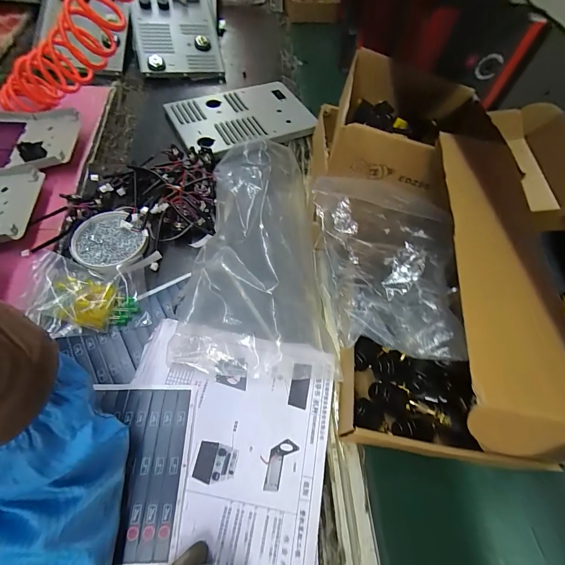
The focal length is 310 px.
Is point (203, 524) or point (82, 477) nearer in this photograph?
point (82, 477)

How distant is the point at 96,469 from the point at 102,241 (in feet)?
1.026

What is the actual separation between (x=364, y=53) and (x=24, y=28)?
3.271ft

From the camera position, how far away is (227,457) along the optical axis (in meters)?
0.324

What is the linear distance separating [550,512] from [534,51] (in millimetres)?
560

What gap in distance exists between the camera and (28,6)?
0.857 m

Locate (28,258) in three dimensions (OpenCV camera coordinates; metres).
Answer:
(-0.359, -0.034, 0.438)

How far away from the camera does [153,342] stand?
0.382 m

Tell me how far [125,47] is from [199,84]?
224mm

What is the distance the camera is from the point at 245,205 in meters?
0.377

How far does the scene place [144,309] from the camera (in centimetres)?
40.5

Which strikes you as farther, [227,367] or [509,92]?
[509,92]

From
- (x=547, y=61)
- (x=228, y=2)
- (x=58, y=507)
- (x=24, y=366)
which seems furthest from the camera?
(x=228, y=2)

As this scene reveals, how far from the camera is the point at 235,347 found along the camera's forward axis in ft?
1.241

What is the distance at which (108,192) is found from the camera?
1.594 ft

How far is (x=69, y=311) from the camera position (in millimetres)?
385

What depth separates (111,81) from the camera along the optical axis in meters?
0.703

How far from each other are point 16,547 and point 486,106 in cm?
74.3

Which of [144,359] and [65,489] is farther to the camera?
[144,359]

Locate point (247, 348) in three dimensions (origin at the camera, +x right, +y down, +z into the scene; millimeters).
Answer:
(-42, 81, 377)

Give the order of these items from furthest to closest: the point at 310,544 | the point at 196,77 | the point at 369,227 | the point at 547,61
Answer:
the point at 196,77, the point at 547,61, the point at 369,227, the point at 310,544

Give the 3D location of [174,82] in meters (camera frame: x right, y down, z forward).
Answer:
(-0.257, -0.473, 0.735)

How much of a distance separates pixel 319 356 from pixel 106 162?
1.688 feet
